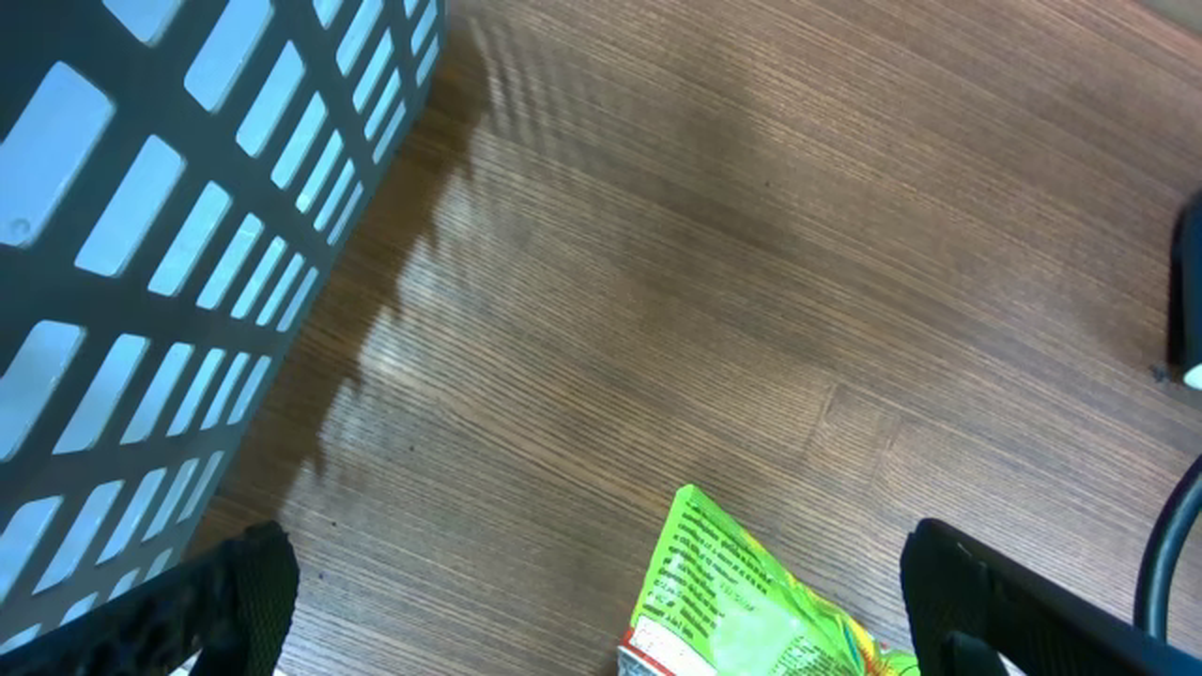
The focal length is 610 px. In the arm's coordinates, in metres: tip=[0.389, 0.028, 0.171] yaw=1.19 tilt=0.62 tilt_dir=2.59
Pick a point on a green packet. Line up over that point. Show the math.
Green packet: pixel (727, 618)
Spot straight below the gripper: (553, 477)
Error right in the picture ~ 0.072 m
Error up in the picture ~ -0.055 m
Picture right, in the arm's axes = (cos(yaw), sin(yaw)) = (cos(1.19), sin(1.19)) = (0.372, 0.928)
Picture up, in the arm's axes = (-sin(yaw), cos(yaw)) = (-0.928, 0.372)
Move = error right * picture right + error up * picture up = 0.072 * (0.372, 0.928) + (-0.055) * (-0.928, 0.372) = (0.078, 0.046) m
Goal = tip + move = (0.389, 0.028) + (0.078, 0.046) = (0.467, 0.074) m
Distance to move = sqrt(0.078**2 + 0.046**2) = 0.091 m
Lined up before the move (within 0.02 m)? 0.091 >= 0.02, so no
